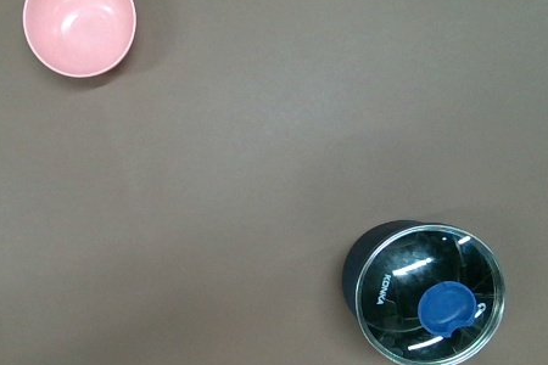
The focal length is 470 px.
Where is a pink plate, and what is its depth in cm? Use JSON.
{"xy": [78, 10], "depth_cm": 60.2}
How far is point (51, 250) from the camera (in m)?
0.64
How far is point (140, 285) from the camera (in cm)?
64.2
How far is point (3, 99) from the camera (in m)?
0.63
